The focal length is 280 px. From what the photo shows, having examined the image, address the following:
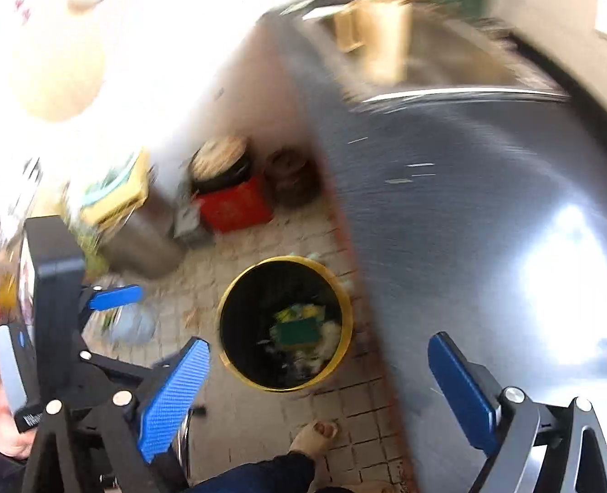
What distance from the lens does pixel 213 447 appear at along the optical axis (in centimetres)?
78.7

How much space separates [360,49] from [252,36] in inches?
17.20

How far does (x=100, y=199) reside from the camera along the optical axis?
0.731 meters

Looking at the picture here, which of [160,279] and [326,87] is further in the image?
[160,279]

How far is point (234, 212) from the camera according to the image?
1.074 m

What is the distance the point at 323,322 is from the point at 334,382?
337 millimetres

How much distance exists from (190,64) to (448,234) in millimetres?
967

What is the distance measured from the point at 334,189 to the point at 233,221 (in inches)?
36.64

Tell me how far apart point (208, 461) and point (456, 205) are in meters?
1.108

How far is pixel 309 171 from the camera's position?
1060mm

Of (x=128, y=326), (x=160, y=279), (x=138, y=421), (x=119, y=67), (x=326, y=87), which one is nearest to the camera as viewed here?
(x=138, y=421)

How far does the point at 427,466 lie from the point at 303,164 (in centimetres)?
101.4

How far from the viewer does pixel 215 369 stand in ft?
3.041

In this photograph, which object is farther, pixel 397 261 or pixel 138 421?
pixel 397 261

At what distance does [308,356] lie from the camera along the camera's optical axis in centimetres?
61.3

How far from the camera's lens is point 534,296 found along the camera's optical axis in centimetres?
16.3

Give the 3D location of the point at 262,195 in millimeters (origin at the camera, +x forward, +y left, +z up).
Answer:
(1062, 160, 196)

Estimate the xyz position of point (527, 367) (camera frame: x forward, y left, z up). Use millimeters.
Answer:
(141, -164, -87)

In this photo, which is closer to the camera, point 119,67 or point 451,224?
point 451,224

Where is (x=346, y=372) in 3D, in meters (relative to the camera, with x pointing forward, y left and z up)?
(0.839, -0.138, -0.409)

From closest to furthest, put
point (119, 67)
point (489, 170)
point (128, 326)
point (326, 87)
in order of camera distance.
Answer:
1. point (489, 170)
2. point (326, 87)
3. point (119, 67)
4. point (128, 326)

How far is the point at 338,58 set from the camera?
351mm

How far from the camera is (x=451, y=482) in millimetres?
118
